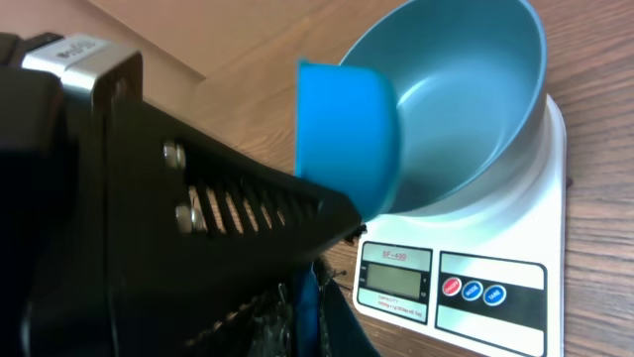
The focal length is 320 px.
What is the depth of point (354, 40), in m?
0.462
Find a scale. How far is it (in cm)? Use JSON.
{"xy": [459, 276], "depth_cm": 22.9}
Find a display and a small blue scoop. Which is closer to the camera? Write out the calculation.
Display: pixel (390, 279), depth ≈ 26.7 cm
Small blue scoop: pixel (349, 127), depth ≈ 12.2 cm
Compare the depths: 12.2 < 26.7
Closer: small blue scoop
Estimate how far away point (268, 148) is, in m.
0.518
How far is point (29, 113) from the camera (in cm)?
6.5
